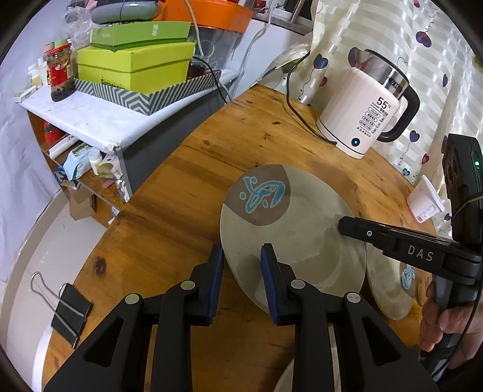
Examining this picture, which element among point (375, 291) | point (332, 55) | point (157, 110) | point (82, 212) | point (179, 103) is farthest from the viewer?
point (82, 212)

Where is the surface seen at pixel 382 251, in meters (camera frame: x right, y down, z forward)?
(0.189, 0.066, 0.187)

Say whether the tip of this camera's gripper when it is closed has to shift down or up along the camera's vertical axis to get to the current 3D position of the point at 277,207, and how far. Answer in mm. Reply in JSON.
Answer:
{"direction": "up", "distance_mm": 30}

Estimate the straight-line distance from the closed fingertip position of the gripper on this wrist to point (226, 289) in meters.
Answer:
0.038

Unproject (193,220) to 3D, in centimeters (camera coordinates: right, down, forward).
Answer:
(-4.2, 1.7, 16.4)

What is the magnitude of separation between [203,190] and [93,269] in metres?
0.133

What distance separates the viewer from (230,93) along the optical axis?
0.533 meters

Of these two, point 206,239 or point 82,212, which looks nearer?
point 206,239

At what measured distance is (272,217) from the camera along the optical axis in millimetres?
164

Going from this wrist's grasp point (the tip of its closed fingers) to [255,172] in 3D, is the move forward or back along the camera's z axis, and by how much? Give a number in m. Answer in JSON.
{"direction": "forward", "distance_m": 0.037}

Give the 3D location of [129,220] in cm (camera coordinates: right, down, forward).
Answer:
(-10.0, 1.6, 14.5)

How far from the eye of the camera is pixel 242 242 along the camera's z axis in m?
0.138

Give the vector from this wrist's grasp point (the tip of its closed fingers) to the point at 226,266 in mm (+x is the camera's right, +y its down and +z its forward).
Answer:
(-11, 19, 17)

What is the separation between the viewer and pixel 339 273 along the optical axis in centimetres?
14.8

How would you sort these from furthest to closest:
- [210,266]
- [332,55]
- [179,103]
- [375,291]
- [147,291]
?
[332,55] > [179,103] > [375,291] > [147,291] > [210,266]

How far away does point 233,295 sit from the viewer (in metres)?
0.136

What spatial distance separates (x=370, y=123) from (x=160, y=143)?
1.372 ft

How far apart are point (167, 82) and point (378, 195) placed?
467mm

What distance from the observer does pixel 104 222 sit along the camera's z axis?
0.701 m

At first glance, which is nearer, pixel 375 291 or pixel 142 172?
pixel 375 291

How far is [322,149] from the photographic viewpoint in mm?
315

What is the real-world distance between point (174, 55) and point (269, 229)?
32.0 centimetres

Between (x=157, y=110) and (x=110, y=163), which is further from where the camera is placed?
(x=110, y=163)

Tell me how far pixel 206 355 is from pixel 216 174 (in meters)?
0.178

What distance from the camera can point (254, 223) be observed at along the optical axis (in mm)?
152

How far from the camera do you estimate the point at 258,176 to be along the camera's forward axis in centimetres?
16.8

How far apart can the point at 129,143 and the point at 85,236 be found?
773 mm
